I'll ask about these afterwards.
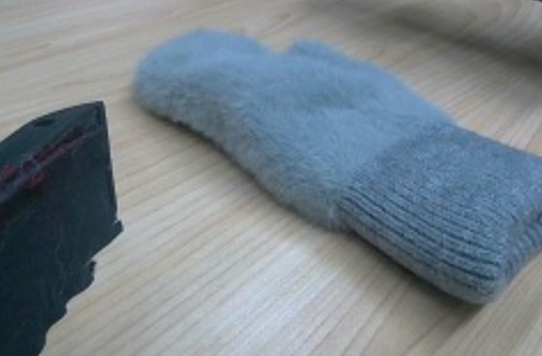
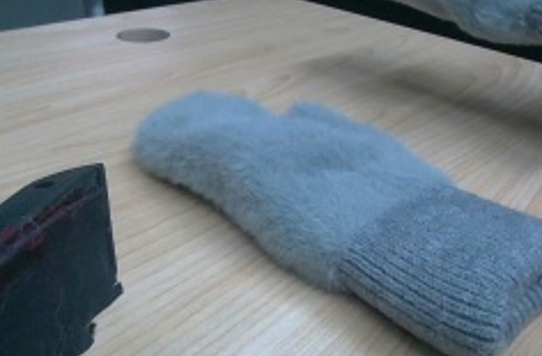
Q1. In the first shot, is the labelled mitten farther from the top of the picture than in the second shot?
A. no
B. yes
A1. A.

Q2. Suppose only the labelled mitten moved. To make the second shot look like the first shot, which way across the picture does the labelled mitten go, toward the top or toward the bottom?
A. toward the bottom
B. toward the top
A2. B.

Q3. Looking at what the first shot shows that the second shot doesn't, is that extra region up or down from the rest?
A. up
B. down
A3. B.

